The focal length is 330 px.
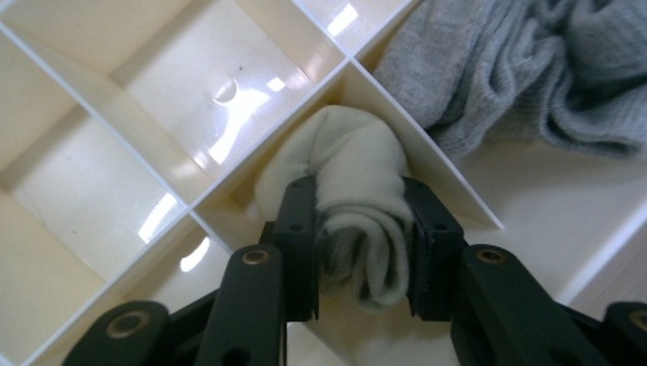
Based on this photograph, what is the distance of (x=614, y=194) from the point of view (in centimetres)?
7.3

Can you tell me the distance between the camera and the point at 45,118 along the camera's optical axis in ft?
0.377

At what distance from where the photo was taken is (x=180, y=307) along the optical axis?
13.0 centimetres

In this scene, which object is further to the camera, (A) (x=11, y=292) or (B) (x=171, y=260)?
(B) (x=171, y=260)

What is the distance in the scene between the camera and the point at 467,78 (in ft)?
0.257

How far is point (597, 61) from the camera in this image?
7.0 cm

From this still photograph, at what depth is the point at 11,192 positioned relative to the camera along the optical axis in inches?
4.75

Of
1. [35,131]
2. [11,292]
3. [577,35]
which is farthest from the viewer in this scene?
[35,131]

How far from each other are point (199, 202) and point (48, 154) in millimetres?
82

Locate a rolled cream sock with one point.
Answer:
[347, 176]

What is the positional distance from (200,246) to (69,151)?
6.0cm

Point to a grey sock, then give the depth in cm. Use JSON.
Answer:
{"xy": [533, 69], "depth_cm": 7.3}

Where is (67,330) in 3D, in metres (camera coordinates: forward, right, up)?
(0.083, -0.065, -0.037)

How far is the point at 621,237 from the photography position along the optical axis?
6.6cm

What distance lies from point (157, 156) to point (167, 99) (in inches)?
1.56

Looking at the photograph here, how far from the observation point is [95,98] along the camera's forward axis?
89 mm

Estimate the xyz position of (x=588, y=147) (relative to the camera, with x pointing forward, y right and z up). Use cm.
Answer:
(7.8, 6.2, 0.8)

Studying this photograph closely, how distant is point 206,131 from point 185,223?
48mm

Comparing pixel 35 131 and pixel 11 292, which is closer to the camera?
pixel 11 292
